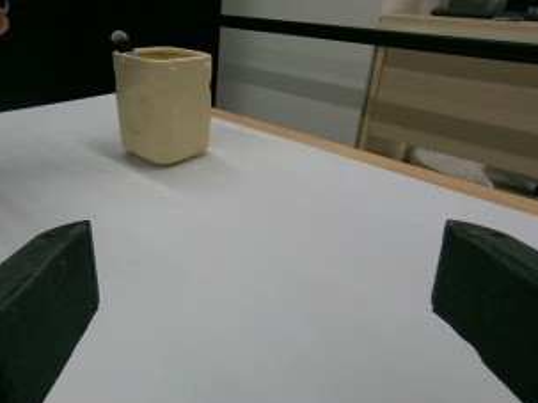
To grab the cup, should the gripper move toward the right or left side of the image?

left

Suppose the image is cut down the middle and the two halves trade places. Would the cup then sit in the right-hand half?

yes

